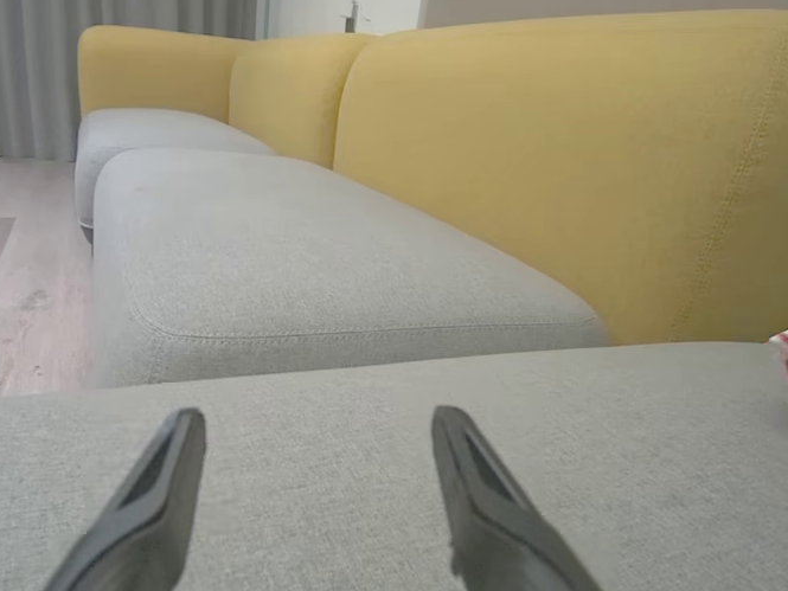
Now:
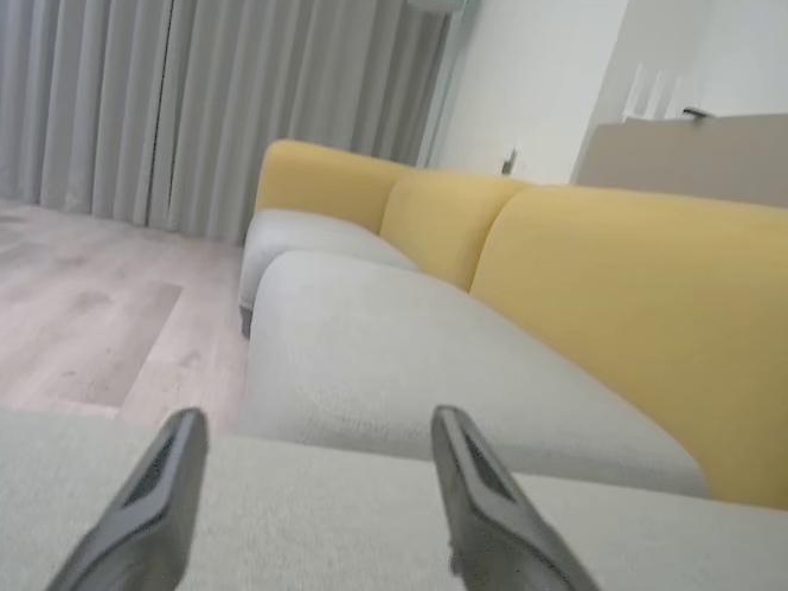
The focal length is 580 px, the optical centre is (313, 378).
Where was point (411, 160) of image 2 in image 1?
[249, 32]
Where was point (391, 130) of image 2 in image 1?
[220, 1]
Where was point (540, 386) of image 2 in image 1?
[420, 255]
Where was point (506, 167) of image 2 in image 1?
[349, 23]
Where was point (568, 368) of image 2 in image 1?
[445, 231]
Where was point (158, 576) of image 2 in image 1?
on the gripper
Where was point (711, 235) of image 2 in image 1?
[574, 53]
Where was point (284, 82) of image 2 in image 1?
out of view
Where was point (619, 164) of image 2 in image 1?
out of view
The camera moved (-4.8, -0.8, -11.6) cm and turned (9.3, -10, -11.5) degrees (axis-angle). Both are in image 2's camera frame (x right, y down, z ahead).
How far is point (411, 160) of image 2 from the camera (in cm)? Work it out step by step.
Same point in image 1: (249, 32)
Lens distortion: small
Corrected for the turn = (249, 32) rotated by (-9.3, 10, 11.5) degrees = (407, 152)
Parallax in y = 152 − 160 = -8 px, too small to triangulate
Estimated depth ≈ 354.7 cm
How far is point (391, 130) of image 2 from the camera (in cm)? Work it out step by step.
Same point in image 1: (220, 1)
Lens distortion: small
Corrected for the turn = (220, 1) rotated by (-9.3, 10, 11.5) degrees = (386, 123)
Parallax in y = 123 − 130 = -7 px, too small to triangulate
Estimated depth ≈ 348.6 cm
